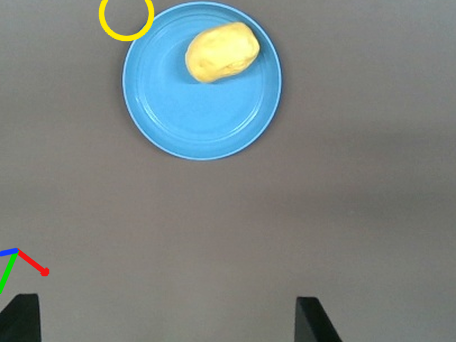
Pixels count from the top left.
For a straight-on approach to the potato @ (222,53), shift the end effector 4.0 cm right and 13.0 cm up.
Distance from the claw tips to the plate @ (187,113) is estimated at 41.8 cm.
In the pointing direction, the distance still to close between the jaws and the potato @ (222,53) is 35.9 cm.
